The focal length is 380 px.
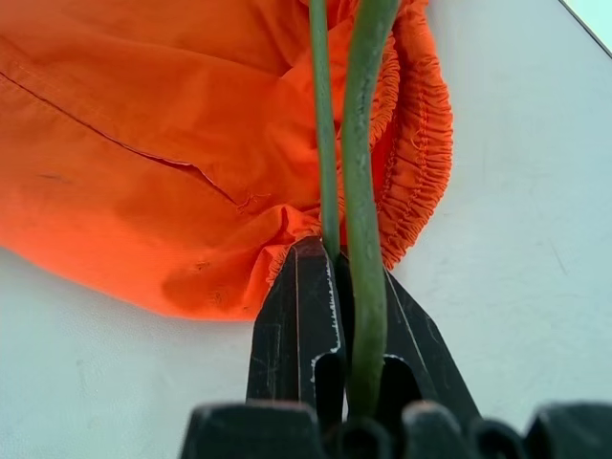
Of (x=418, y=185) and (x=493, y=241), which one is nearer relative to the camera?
(x=418, y=185)

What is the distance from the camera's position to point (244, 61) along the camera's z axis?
0.496 ft

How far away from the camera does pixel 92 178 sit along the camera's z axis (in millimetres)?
130

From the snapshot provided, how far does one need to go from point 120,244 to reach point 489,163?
0.172m

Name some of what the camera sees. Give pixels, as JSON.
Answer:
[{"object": "wire", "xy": [367, 96]}]

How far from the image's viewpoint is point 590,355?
16.0cm

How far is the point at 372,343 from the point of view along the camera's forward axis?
62mm

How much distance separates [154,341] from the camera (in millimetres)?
128

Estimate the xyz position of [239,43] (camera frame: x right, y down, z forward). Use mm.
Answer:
(-25, -75, 153)

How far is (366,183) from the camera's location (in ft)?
0.219

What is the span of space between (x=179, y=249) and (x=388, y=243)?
6.3 centimetres

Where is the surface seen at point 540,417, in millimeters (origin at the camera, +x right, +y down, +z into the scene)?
(31, 24, 48)

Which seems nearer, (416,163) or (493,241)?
(416,163)

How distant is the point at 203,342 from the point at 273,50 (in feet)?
0.381

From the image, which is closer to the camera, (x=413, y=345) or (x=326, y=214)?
(x=413, y=345)

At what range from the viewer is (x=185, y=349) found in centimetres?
12.8

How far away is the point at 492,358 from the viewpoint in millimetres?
150

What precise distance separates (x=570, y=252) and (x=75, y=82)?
0.230 metres
